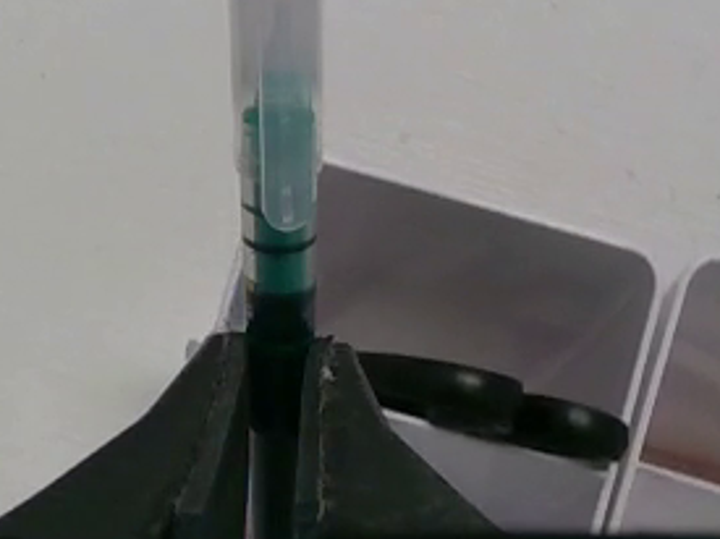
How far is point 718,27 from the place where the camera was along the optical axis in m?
0.46

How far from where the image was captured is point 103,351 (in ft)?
1.15

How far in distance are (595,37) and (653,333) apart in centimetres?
24.0

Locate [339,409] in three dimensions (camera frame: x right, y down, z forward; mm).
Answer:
(-2, 15, 112)

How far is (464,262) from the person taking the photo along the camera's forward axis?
10.07 inches

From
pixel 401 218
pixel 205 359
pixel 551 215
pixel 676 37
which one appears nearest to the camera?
pixel 205 359

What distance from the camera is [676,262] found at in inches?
15.83

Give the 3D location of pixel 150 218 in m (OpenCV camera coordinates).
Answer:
(-0.077, -0.019, 0.376)

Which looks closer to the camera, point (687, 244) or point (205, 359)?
point (205, 359)

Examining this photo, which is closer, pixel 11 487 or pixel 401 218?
pixel 401 218

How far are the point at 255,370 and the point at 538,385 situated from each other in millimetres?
153

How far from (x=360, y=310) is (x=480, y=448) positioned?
0.06 meters

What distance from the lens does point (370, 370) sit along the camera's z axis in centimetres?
21.4

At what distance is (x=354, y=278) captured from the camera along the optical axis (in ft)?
0.90

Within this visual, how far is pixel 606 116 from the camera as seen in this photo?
0.43 metres

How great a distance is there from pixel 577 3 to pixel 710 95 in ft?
0.23

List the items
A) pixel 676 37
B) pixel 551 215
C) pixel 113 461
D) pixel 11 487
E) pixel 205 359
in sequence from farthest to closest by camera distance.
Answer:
pixel 676 37, pixel 551 215, pixel 11 487, pixel 205 359, pixel 113 461

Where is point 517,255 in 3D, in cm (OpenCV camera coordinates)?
(3.8, -0.4, 24.9)

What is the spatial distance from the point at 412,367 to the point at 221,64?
0.780 ft

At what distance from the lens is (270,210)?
0.14 metres

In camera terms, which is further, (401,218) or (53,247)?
(53,247)

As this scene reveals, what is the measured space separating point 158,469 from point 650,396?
16.7 cm

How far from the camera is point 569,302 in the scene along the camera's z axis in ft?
0.84
